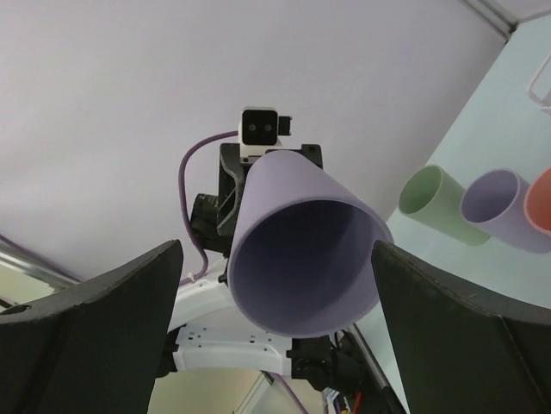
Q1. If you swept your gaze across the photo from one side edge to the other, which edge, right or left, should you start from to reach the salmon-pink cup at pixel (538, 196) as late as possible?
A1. left

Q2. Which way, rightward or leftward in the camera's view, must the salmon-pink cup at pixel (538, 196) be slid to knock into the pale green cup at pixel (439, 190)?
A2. leftward

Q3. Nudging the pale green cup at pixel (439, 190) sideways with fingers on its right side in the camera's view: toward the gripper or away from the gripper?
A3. toward the gripper

